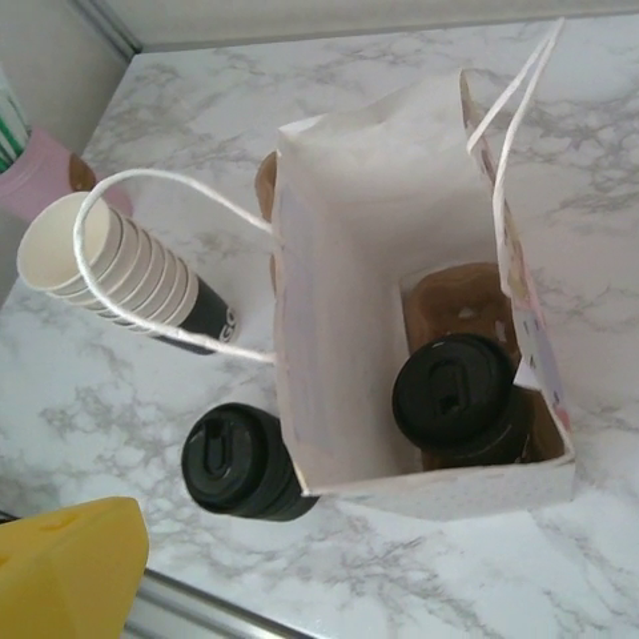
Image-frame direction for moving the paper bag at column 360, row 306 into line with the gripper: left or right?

Right.

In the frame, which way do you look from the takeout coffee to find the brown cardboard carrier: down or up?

Up.

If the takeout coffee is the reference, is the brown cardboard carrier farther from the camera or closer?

Farther.

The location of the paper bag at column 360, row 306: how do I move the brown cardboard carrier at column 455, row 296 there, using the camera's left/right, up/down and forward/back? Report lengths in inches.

Left by 3.2 inches, down by 0.5 inches and back by 4.5 inches.

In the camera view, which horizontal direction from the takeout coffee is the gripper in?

Left.

